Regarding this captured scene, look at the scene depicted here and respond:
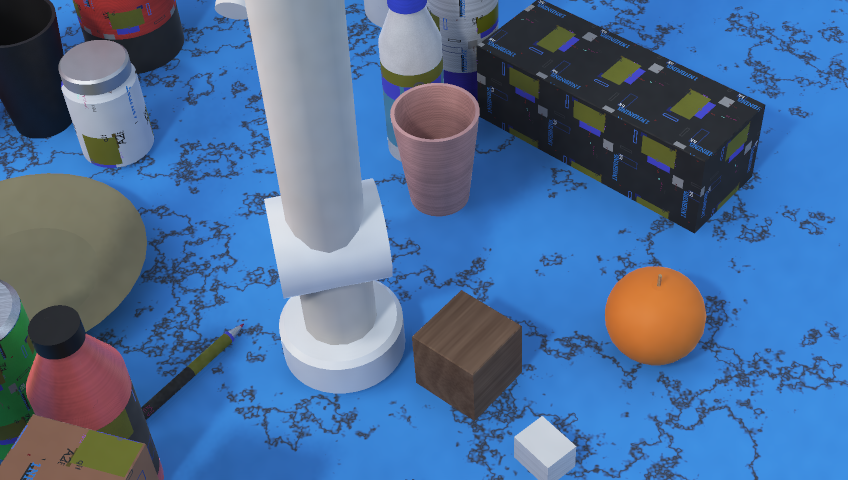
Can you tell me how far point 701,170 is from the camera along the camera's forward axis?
0.937m

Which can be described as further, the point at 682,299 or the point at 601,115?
the point at 601,115

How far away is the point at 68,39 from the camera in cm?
119.5

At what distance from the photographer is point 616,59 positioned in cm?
101.3

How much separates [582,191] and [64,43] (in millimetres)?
511

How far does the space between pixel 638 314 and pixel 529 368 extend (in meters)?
0.092

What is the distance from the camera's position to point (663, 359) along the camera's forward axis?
87.2 centimetres

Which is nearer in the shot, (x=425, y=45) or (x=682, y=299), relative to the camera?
(x=682, y=299)

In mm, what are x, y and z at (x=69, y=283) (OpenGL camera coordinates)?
(-271, -33, -978)

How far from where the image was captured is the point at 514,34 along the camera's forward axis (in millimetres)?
1042

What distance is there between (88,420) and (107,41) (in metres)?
0.388

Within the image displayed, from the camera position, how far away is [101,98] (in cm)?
101.2

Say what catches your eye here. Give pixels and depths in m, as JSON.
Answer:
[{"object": "box", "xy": [619, 112], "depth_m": 0.970}, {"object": "cup", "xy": [436, 159], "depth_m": 0.957}]

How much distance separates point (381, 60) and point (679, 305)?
12.04 inches

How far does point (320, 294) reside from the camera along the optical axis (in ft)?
2.775

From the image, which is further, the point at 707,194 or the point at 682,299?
the point at 707,194

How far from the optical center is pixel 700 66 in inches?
44.14

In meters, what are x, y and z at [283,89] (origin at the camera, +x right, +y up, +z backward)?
(-0.075, 0.080, -0.684)
